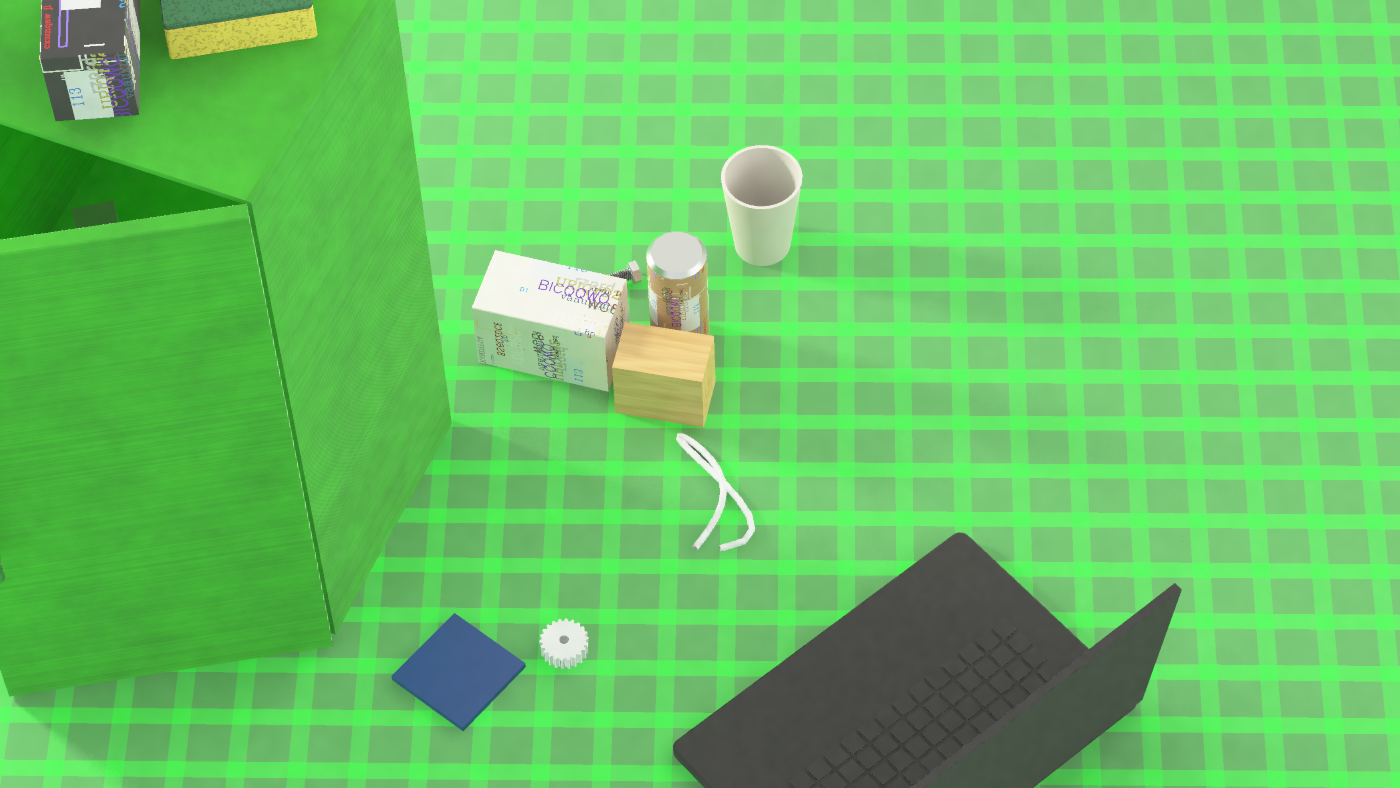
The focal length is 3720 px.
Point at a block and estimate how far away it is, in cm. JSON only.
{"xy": [664, 374], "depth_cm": 325.7}
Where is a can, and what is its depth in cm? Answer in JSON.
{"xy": [678, 282], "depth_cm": 324.7}
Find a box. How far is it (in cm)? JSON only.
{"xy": [550, 320], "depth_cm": 327.7}
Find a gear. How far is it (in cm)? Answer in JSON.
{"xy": [564, 643], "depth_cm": 318.3}
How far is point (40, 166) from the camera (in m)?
3.010
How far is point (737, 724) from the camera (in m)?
3.120
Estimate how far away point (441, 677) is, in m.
3.159
